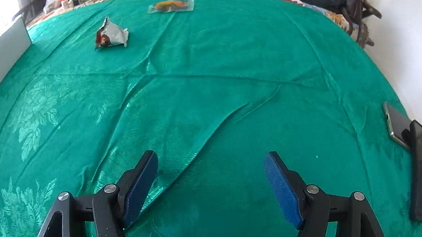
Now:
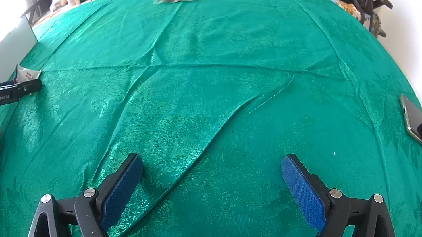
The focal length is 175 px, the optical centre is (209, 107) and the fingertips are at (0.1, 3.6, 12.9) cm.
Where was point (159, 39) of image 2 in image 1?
[154, 48]
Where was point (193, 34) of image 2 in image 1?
[186, 45]
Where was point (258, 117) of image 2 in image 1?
[246, 124]
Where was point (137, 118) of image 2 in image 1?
[135, 124]
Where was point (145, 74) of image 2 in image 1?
[140, 83]
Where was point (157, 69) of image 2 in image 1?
[152, 78]
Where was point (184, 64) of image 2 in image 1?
[178, 74]
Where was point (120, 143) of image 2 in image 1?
[118, 147]
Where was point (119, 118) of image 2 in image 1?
[117, 124]
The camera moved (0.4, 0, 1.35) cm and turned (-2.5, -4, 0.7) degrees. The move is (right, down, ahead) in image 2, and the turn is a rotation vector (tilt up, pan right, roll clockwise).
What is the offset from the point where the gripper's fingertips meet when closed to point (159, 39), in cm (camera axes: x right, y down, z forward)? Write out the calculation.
Same point in image 1: (154, 48)
Lens distortion: small
Without the rotation = (154, 48) rotated by (2.5, 4, -0.7) degrees = (166, 41)
Parallax in x = 166 − 159 = 7 px, too small to triangulate
Estimated depth ≈ 20.9 cm
Right of the camera ≈ -6.5 cm
Down from the camera ≈ -8.9 cm
From the fingertips = (right, down, depth) − fingertips = (-6.5, -8.9, 20.9) − (0.1, 3.6, 12.9) = (-6.6, -12.5, 8.0) cm
If I closed now, would that point be between the fingertips? no
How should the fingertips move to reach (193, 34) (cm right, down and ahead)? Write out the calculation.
Same point in image 1: (186, 45)
Lens distortion: small
Without the rotation = (186, 45) rotated by (2.5, 4, -0.7) degrees = (197, 37)
Parallax in x = 197 − 193 = 4 px, too small to triangulate
Estimated depth ≈ 21.1 cm
Right of the camera ≈ -2.0 cm
Down from the camera ≈ -9.3 cm
From the fingertips = (right, down, depth) − fingertips = (-2.0, -9.3, 21.1) − (0.1, 3.6, 12.9) = (-2.1, -12.9, 8.2) cm
If I closed now, would that point be between the fingertips? no
